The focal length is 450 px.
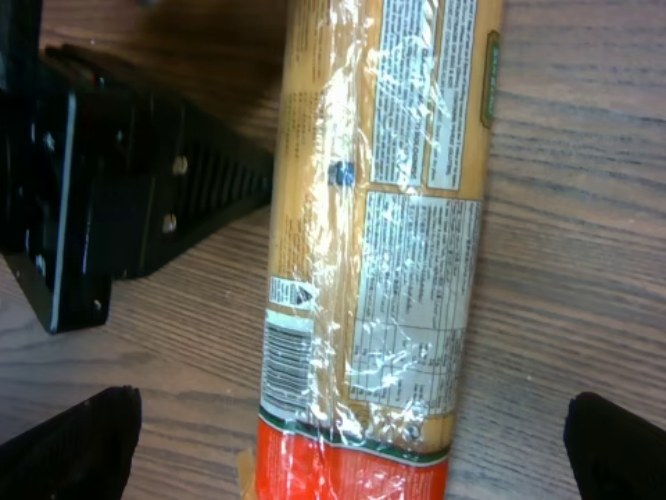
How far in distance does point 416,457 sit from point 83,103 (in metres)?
0.159

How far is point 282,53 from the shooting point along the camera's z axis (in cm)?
20.7

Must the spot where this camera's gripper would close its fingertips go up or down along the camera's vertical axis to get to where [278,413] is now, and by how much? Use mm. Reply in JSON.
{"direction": "down", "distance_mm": 31}

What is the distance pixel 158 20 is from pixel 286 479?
22.5 centimetres

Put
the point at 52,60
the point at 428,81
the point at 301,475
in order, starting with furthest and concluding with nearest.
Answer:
the point at 301,475
the point at 428,81
the point at 52,60

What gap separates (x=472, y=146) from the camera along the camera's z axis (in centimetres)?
15.9

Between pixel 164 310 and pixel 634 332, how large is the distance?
8.58 inches

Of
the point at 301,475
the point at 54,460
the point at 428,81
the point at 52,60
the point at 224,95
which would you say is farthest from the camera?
the point at 224,95

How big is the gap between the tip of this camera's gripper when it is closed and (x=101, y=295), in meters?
0.071

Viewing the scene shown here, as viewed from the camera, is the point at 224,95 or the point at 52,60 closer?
the point at 52,60

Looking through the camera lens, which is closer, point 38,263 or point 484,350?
point 38,263

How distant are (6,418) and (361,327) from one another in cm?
26.4

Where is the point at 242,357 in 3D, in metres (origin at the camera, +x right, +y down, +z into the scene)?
(-0.045, 0.054, 0.227)

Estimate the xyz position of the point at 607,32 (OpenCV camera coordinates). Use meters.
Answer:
(0.102, -0.081, 0.161)

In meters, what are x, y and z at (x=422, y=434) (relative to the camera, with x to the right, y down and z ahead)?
(0.035, 0.070, 0.171)

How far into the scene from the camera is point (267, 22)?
20.9cm

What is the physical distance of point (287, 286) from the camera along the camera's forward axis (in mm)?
178

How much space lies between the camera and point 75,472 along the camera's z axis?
7.9cm

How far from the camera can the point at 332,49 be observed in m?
0.163

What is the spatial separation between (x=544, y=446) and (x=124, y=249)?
173 mm

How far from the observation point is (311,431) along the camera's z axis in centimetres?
17.7

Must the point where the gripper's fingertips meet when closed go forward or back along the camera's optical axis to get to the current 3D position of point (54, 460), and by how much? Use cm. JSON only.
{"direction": "back", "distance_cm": 2.2}

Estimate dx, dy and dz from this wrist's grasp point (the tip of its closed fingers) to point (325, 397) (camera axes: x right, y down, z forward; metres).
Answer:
(-0.007, 0.023, 0.079)

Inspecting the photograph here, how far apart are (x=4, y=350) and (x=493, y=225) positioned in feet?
0.985

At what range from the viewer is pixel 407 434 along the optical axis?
6.72 inches

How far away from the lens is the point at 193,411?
24.1 centimetres
